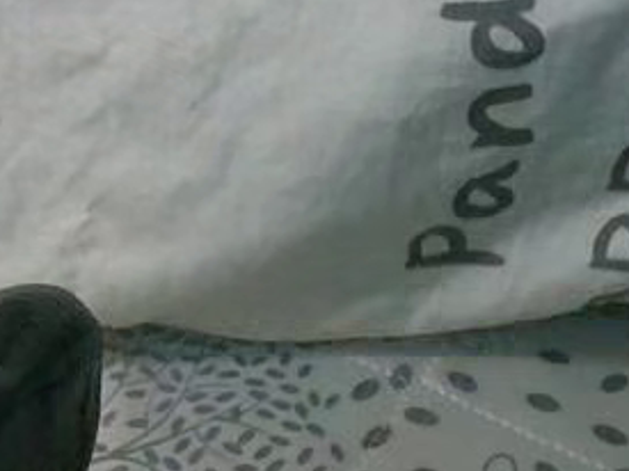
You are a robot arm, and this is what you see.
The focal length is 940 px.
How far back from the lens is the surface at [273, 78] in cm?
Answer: 21.0 cm
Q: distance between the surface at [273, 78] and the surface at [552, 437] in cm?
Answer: 11.0 cm
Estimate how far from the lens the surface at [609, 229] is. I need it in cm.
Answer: 21.5 cm
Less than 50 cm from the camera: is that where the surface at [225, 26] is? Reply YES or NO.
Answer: YES
